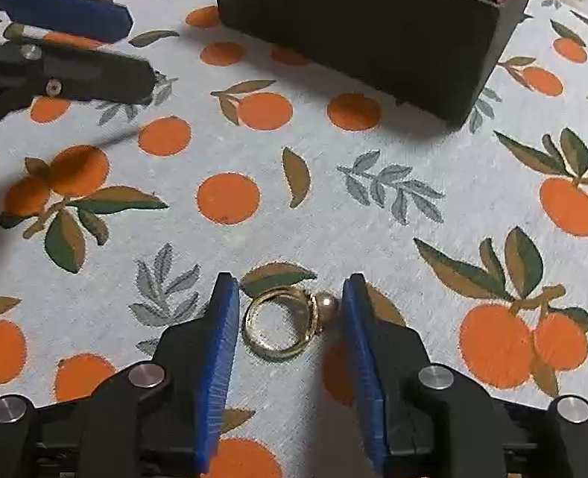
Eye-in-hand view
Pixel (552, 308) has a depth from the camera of 13.2 centimeters.
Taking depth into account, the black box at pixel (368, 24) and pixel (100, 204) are 11.9 centimeters apart.
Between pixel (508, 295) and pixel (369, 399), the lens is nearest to pixel (369, 399).
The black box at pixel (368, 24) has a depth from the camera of 15.8 centimeters.
